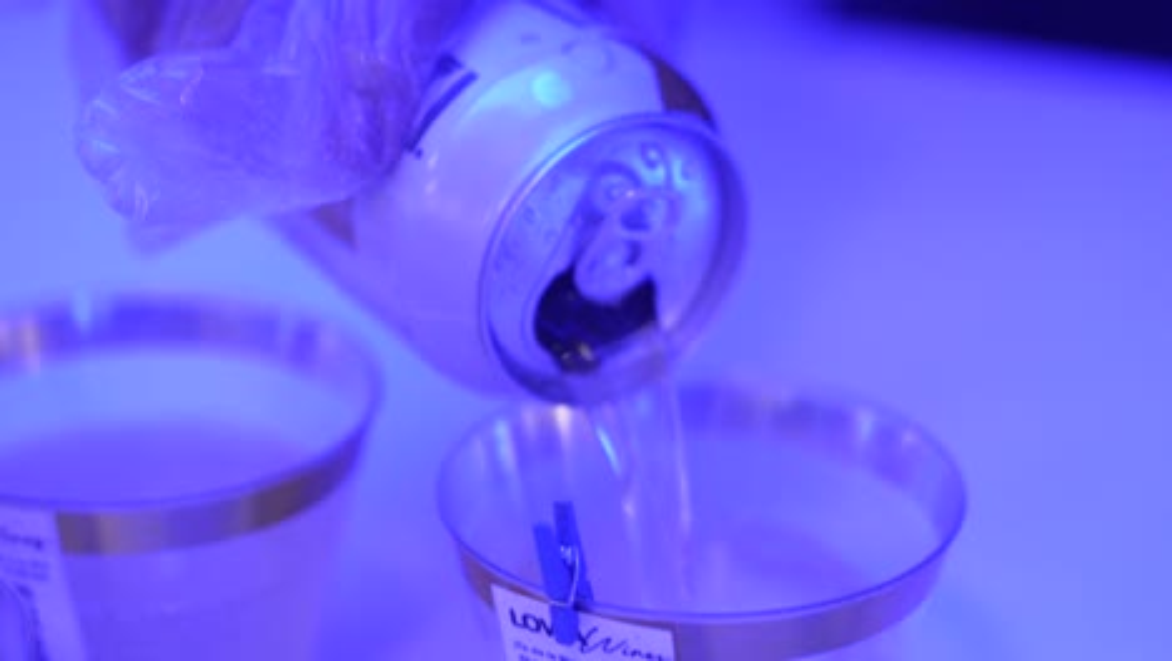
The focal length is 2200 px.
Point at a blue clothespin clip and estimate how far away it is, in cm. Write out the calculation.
Position in the image: (564, 572)
Edges: (557, 504), (569, 644)
Size in the image = √((569 - 557)² + (644 - 504)²) = 141 px
Real size ≈ 2.3 cm
Depth = focal length · real size / size in the image = 2200 · 2.3 / 141 = 35.9 cm
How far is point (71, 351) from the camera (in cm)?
49.7
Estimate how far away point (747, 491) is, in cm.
45.0
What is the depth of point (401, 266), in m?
0.407
